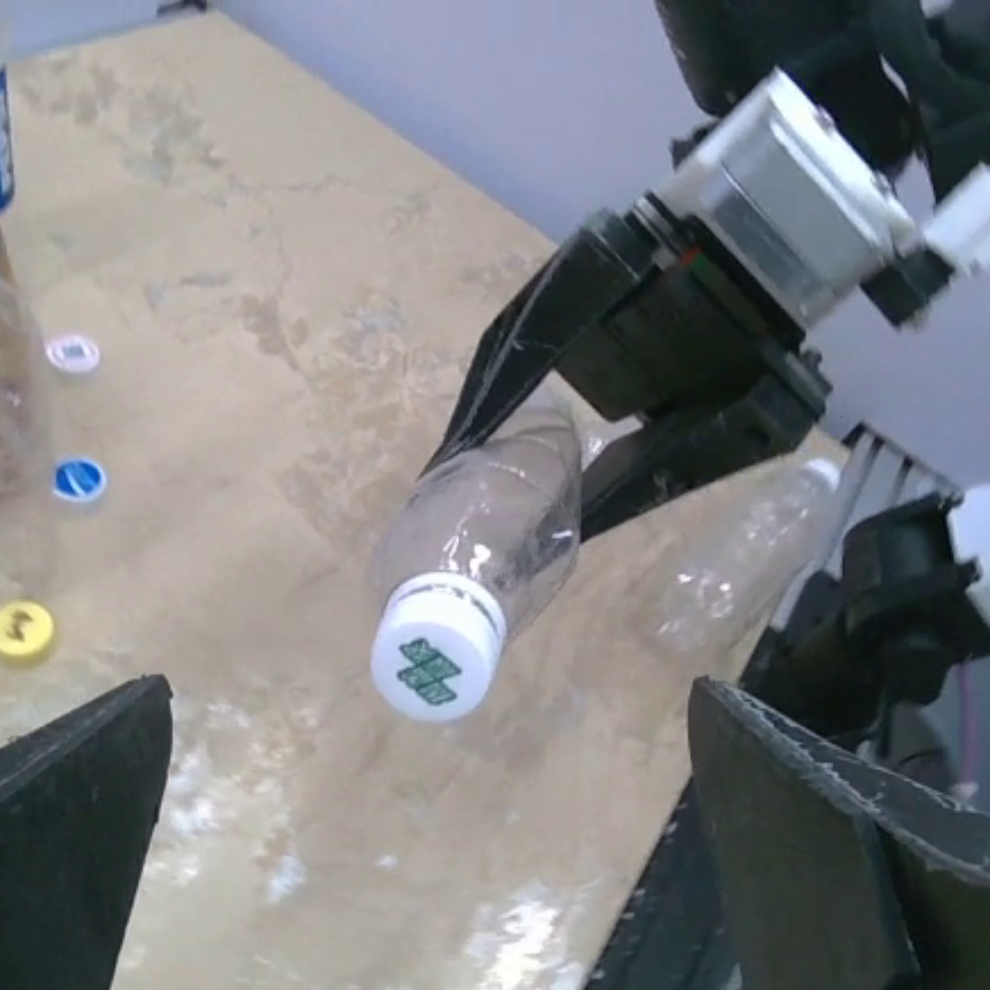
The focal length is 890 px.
If pixel size alone were used to judge real size, would that method overestimate or underestimate the blue cap seen at (80, 482) relative to the white cap seen at (443, 625)? underestimate
If depth keying removed only the more distant of the yellow cap seen at (19, 630) and the white cap seen at (443, 625), would the white cap seen at (443, 625) disappear from the picture? no
Always grabbing the rightmost remaining item in view, which of the white cap seen at (443, 625) or the yellow cap seen at (19, 630) gets picked second? the yellow cap
If this photo were printed as a transparency, would the blue cap seen at (80, 482) appear on the right or left when viewed face-up? left
If this photo were flipped horizontally, which side would the blue cap seen at (80, 482) be on, left or right? right
Once the image is turned upside down by a half-turn rotation, is the yellow cap seen at (19, 630) on the left or right of the white cap seen at (443, 625)? right
